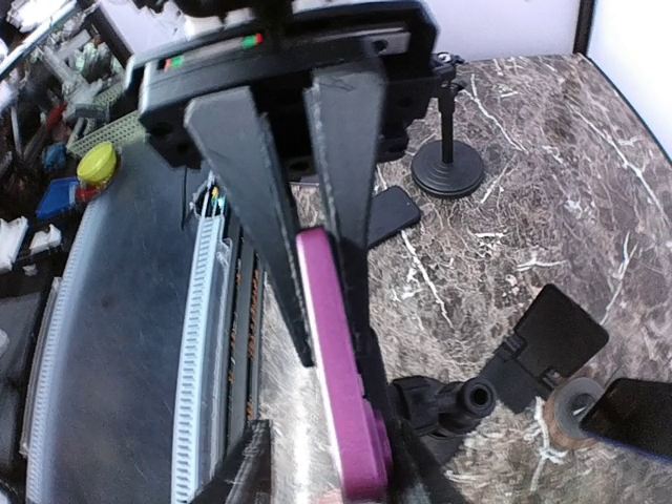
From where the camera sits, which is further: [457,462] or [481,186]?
[481,186]

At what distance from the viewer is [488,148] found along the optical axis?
51.8 centimetres

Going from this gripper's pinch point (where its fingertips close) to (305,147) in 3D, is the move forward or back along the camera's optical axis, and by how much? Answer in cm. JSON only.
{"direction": "forward", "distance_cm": 3.9}

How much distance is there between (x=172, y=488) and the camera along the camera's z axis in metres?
0.378

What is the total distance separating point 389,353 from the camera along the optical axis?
16.11 inches

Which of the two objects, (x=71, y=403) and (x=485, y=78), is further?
(x=485, y=78)

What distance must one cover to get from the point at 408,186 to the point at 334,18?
1.460ft

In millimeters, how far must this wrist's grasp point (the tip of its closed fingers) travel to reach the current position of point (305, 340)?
29

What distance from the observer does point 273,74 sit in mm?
88

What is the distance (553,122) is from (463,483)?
0.569 m

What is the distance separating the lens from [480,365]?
1.218 feet

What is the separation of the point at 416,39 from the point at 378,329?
1.201ft

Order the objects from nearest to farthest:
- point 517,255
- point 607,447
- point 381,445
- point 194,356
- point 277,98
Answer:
1. point 381,445
2. point 277,98
3. point 607,447
4. point 517,255
5. point 194,356

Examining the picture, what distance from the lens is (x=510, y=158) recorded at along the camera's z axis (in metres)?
0.498

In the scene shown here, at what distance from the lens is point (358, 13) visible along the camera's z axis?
0.302 ft

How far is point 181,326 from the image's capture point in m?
0.500

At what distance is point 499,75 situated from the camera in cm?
60.1

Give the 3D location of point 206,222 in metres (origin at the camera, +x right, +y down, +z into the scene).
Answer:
(-0.204, -0.053, 0.590)

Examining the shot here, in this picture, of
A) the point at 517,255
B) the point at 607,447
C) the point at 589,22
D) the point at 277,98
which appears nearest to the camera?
the point at 277,98

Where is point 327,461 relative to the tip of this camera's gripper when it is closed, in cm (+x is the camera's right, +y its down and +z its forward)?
(0.1, 18.4, 26.8)

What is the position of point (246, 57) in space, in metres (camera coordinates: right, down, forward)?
(-0.023, -0.055, 0.090)

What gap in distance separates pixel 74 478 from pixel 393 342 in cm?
55.9

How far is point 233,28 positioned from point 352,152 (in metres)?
0.056

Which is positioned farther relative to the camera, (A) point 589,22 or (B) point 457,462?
(A) point 589,22

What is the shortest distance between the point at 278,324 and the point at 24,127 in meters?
3.856

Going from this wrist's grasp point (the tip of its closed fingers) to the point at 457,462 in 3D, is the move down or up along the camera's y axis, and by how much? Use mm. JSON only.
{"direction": "down", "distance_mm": 174}

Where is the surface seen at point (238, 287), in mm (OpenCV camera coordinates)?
(-127, 50, 514)
